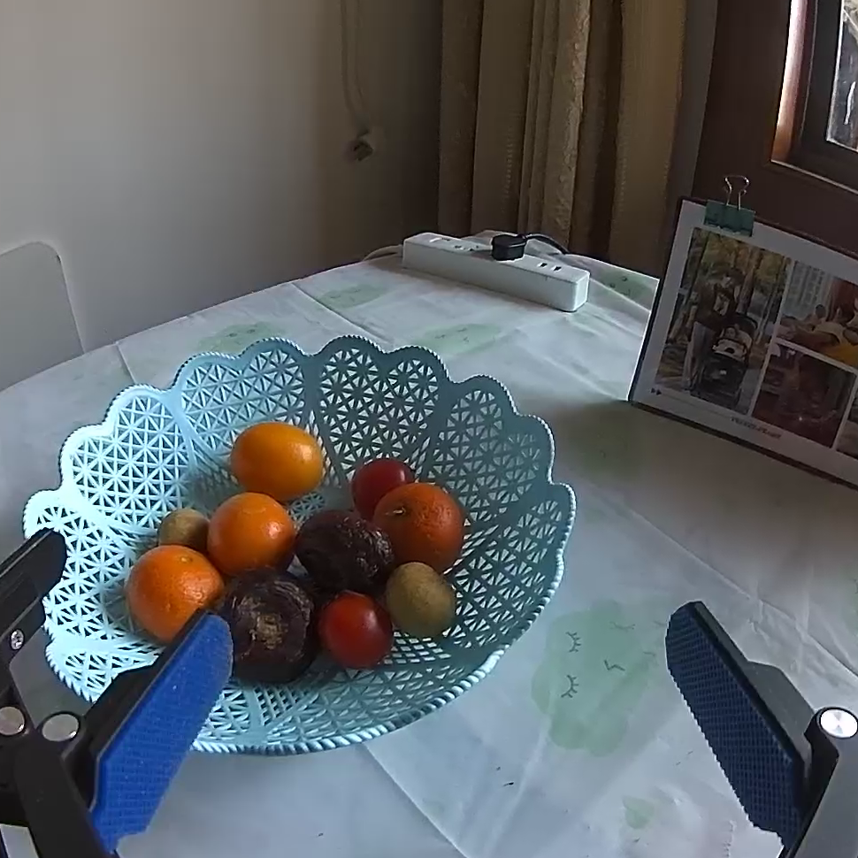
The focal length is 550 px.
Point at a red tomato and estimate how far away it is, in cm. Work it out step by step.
Location: (357, 636)
Edges: (328, 603), (383, 658)
Span in pixels = √((383 − 328)² + (658 − 603)²) = 78 px
Real span ≈ 2.7 cm
Depth = focal length × real span / span in pixels = 550 × 2.7 / 78 = 19.0 cm
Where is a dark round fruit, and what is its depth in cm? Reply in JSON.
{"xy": [264, 608], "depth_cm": 18.0}
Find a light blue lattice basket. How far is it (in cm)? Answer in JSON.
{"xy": [156, 456], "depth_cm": 24.1}
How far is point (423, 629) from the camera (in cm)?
18.5
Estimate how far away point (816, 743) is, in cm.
6.1
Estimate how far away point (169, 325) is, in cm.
41.3
